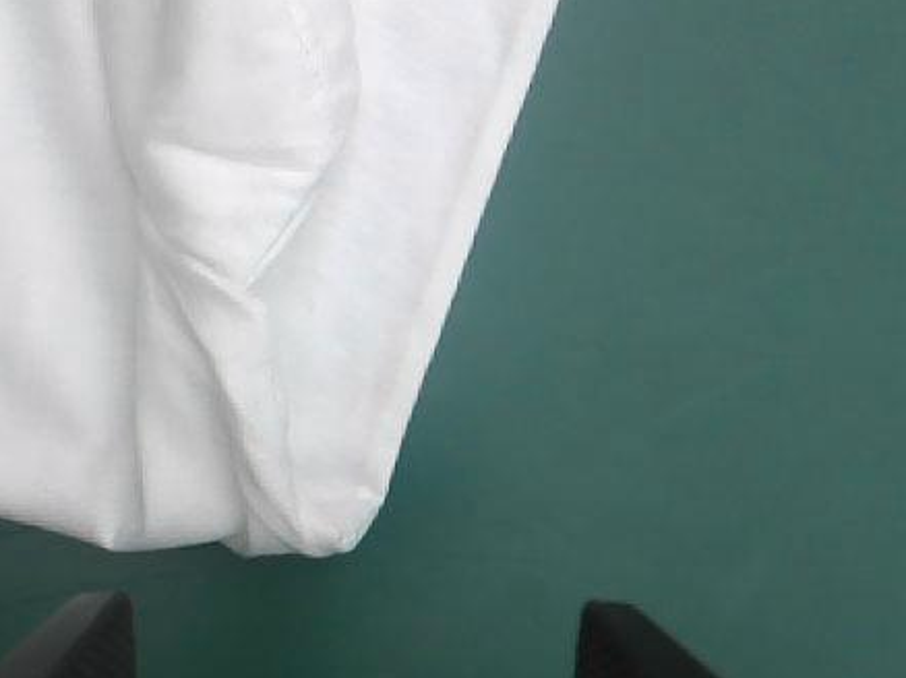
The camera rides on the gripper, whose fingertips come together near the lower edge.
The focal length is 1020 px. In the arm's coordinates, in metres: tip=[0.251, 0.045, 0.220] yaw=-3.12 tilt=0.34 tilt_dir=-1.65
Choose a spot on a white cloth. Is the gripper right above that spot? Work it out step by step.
White cloth: at (81, 244)
Where the gripper would land: (327, 520)
Gap right in the picture ≈ -0.062 m
Gap up in the picture ≈ 0.067 m
Picture right, in the arm's axes = (cos(yaw), sin(yaw)) = (cos(-3.12), sin(-3.12)) = (-1.000, -0.022)
Picture up, in the arm's axes = (-sin(yaw), cos(yaw)) = (0.022, -1.000)
Move = gap right · picture right + gap up · picture up = -0.062 · (-1.000, -0.022) + 0.067 · (0.022, -1.000) = (0.063, -0.066) m
Goal = tip + move = (0.251, 0.045) + (0.063, -0.066) = (0.314, -0.021) m
Distance to move = √(0.063² + (-0.066)²) = 0.091 m
Lined up (within 0.02 m)? 0.091 ≥ 0.02, so no
